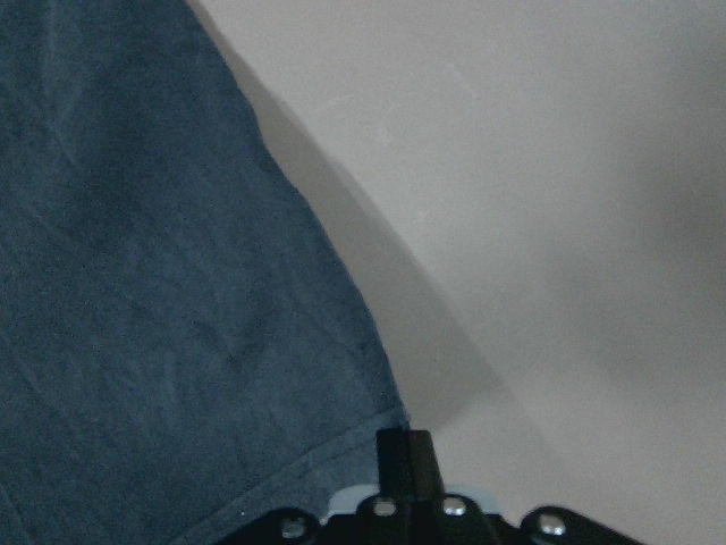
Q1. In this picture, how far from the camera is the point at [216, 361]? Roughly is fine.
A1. approx. 7 inches

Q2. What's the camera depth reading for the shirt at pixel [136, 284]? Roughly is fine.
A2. approx. 8 inches

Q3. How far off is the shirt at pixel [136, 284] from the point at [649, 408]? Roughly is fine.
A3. approx. 7 inches

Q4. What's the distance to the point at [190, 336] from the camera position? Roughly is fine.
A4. approx. 7 inches

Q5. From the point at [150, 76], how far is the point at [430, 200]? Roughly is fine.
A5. approx. 4 inches

